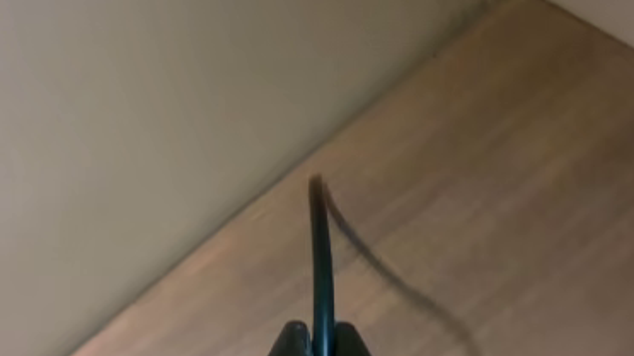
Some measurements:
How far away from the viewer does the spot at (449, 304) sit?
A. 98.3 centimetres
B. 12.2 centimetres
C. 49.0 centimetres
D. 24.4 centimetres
C. 49.0 centimetres
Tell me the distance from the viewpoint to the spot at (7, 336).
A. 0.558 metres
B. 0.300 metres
A. 0.558 metres
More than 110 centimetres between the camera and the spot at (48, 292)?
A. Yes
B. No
B. No
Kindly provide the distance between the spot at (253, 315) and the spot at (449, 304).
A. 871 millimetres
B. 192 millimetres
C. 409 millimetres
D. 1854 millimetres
B. 192 millimetres
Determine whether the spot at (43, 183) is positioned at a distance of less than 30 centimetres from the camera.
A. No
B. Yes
A. No
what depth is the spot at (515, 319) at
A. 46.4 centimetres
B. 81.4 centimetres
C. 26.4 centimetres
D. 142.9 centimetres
A. 46.4 centimetres
